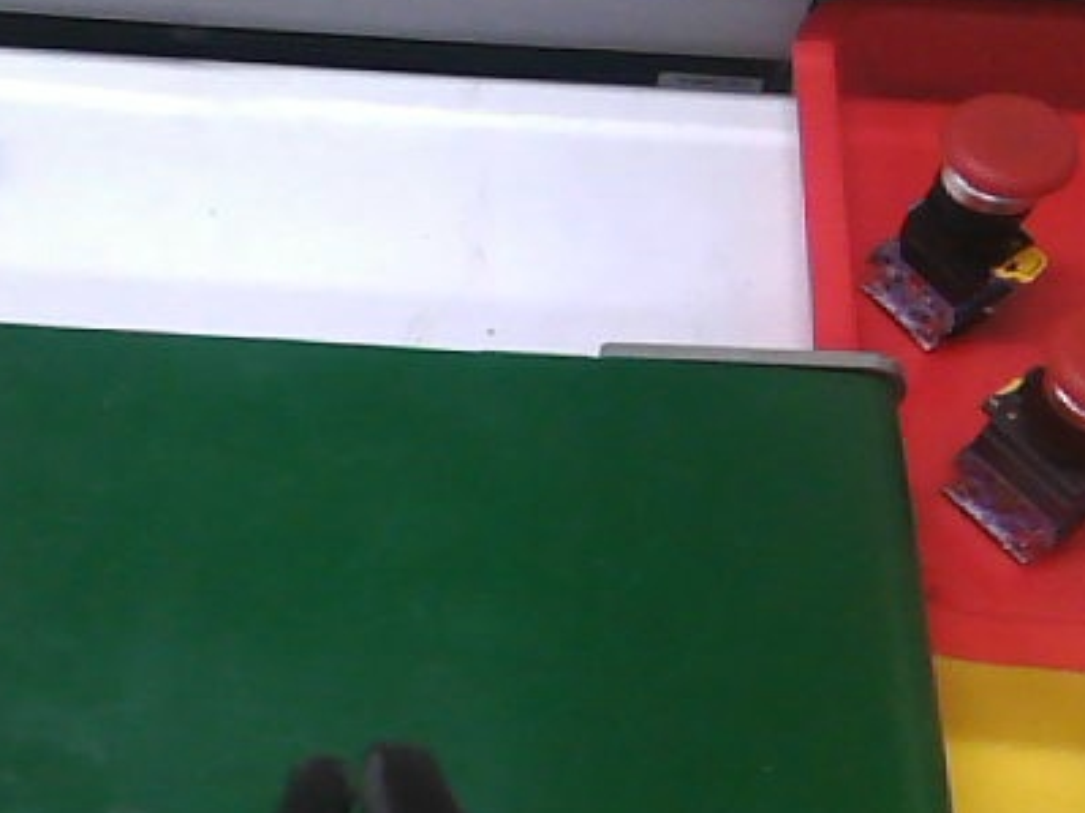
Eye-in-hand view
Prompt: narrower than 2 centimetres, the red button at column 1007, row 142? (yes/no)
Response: No

